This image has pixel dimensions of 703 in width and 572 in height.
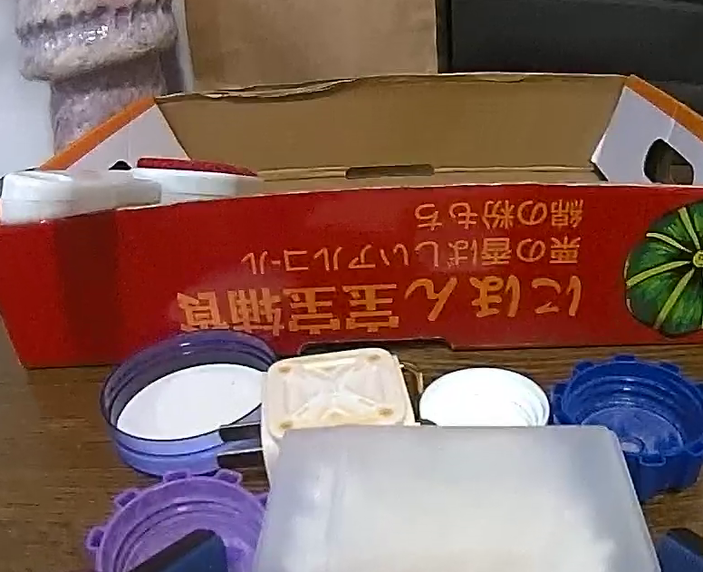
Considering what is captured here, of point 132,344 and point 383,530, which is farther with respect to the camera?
point 132,344

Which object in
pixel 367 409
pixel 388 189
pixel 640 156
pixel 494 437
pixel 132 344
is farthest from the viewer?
pixel 640 156

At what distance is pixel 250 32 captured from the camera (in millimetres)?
511

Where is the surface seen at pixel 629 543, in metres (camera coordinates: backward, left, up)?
(-0.125, -0.058, -0.053)

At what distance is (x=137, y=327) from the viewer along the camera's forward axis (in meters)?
0.264

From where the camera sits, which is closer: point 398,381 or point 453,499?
point 453,499

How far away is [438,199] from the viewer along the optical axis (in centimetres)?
22.8

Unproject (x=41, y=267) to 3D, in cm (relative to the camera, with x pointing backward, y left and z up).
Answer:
(-25.2, 12.5, 1.0)

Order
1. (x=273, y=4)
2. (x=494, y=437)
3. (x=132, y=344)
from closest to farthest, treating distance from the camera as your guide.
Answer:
(x=494, y=437), (x=132, y=344), (x=273, y=4)

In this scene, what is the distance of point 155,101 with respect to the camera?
17.46 inches

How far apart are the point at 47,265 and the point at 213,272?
0.070 meters

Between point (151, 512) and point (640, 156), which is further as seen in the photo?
point (640, 156)

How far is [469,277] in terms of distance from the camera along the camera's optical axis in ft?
0.798

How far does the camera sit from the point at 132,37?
0.474 m

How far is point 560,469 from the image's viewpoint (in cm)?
14.6

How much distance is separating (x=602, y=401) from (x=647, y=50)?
33.8 centimetres

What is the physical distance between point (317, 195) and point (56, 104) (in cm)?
38.0

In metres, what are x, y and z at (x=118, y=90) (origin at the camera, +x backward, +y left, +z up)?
(-0.500, 0.187, 0.157)

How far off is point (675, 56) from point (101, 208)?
1.331 feet

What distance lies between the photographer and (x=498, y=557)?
0.128 meters

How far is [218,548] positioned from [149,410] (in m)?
0.119

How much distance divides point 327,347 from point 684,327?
0.143m

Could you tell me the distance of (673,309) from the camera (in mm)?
243
